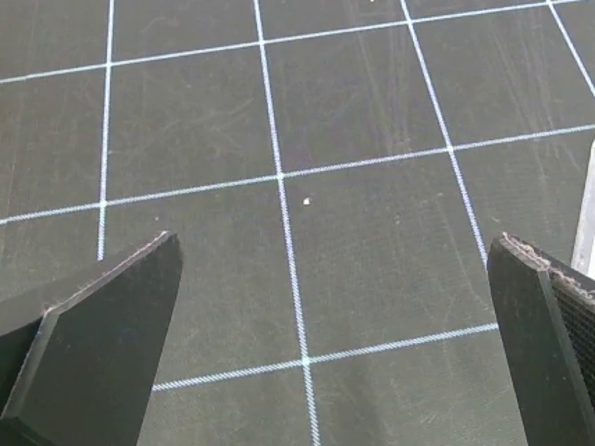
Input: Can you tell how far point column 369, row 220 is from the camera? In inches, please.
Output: 12.1 inches
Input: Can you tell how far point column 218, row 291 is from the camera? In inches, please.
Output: 11.7 inches
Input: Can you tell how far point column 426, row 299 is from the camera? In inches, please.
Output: 11.2 inches
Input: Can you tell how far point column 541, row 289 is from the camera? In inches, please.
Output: 4.3 inches
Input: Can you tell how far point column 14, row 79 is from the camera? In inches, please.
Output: 14.7 inches
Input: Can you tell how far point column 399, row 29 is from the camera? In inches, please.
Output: 14.5 inches
